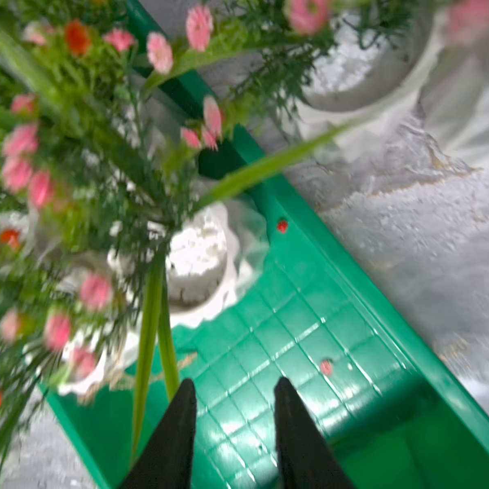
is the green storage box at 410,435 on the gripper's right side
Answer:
Yes
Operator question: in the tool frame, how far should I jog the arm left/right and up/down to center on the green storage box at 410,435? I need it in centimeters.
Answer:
You'd move 11.9 centimeters right and 11.0 centimeters down.
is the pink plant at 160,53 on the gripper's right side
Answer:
No
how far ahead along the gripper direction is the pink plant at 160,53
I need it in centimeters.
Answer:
3.5 centimeters along the approach axis.
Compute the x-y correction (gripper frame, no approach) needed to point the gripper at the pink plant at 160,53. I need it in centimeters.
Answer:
Shift 2.5 centimeters left and 9.8 centimeters up.
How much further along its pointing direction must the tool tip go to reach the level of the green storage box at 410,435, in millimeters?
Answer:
Looks like 52 millimeters.
